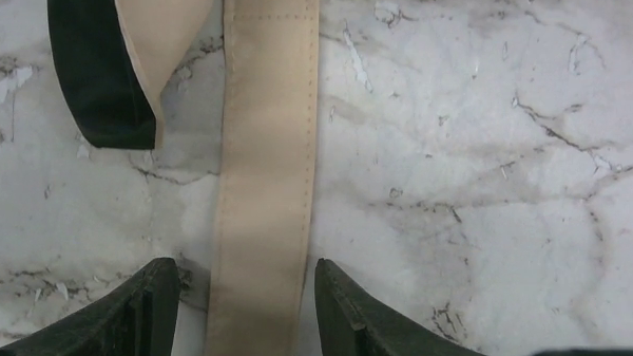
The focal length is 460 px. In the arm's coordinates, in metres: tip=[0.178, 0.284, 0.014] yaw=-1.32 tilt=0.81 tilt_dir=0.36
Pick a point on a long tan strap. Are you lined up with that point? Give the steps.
Long tan strap: at (272, 6)
Spot straight below the gripper: (247, 267)
Offset right in the image ≈ 0.009 m
Offset up in the image ≈ 0.084 m
Image right, in the arm's axes = (cos(yaw), sin(yaw)) = (cos(-1.32), sin(-1.32)) = (0.248, -0.969)
Image up, in the arm's axes = (-sin(yaw), cos(yaw)) = (0.969, 0.248)
Move = offset right × image right + offset up × image up = 0.009 × (0.248, -0.969) + 0.084 × (0.969, 0.248) = (0.084, 0.012) m
Target = tip + move = (0.178, 0.284) + (0.084, 0.012) = (0.262, 0.296) m
Length of the move = √(0.084² + 0.012²) = 0.085 m
Lined up (within 0.02 m)? 0.085 ≥ 0.02, so no
